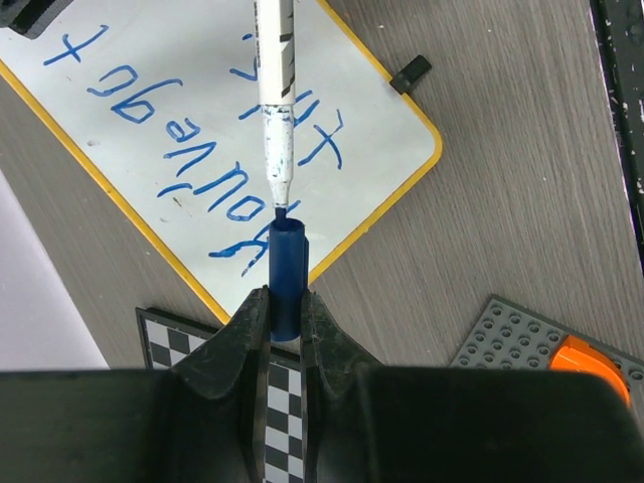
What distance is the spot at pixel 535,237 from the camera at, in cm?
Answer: 35.9
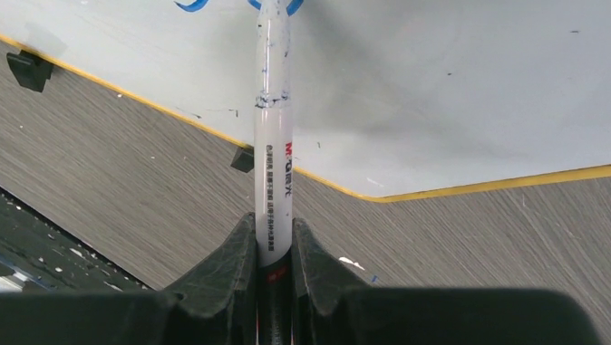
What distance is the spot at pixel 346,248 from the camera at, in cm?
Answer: 33.6
